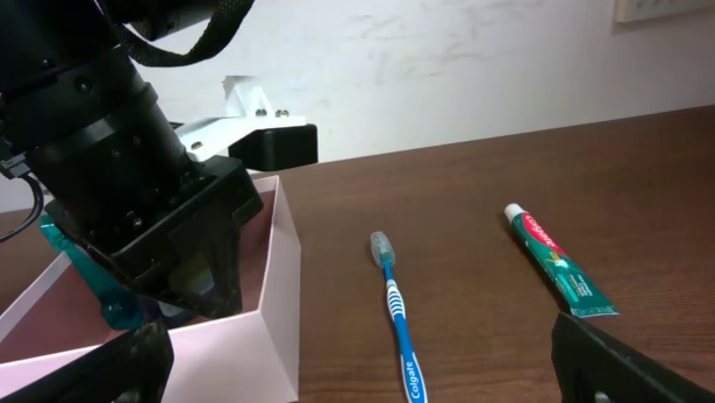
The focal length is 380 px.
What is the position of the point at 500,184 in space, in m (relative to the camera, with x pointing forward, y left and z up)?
(0.476, -0.180, 0.021)

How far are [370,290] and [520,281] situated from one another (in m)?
0.13

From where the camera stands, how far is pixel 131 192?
154mm

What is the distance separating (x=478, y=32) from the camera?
0.52 metres

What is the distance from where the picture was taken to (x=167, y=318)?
34.4 centimetres

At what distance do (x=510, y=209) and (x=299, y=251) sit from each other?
22.7 centimetres

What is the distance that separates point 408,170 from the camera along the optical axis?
21.78 inches

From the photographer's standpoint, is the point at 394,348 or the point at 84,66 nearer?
the point at 84,66

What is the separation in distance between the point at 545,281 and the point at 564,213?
0.366ft

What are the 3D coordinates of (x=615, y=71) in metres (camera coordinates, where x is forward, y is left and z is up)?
(0.546, -0.373, 0.188)

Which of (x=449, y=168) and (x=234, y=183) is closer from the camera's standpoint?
(x=234, y=183)

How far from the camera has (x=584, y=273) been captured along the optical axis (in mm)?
325

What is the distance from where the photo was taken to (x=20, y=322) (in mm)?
275

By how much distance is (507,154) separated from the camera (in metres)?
0.54

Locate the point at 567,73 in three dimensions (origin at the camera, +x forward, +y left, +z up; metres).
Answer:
(0.549, -0.306, 0.185)

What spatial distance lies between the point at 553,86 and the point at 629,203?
23.5 centimetres

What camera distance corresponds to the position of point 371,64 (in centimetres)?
55.2

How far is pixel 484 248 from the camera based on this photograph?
374mm

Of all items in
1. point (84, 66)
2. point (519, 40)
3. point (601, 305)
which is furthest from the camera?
point (519, 40)

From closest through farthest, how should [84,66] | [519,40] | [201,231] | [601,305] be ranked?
1. [84,66]
2. [201,231]
3. [601,305]
4. [519,40]

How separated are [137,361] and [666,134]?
0.65 meters

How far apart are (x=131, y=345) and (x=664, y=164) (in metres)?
0.56
